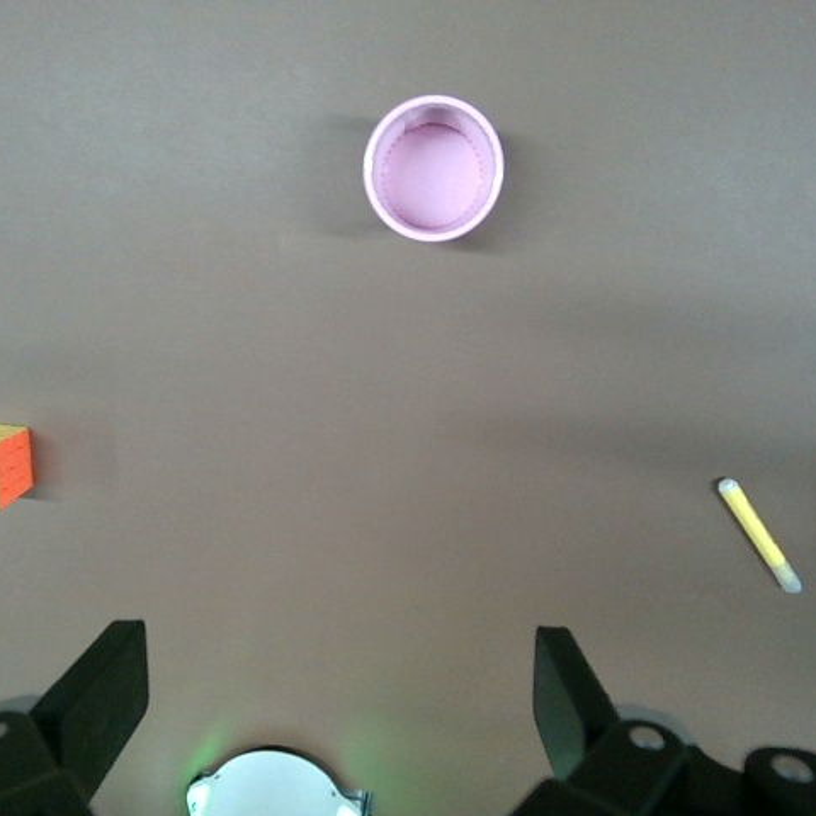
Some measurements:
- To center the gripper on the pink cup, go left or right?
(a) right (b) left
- a
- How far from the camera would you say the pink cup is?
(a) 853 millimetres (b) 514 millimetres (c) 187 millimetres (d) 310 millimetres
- b
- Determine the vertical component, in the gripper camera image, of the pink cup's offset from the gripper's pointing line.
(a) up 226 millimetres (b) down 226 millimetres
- a
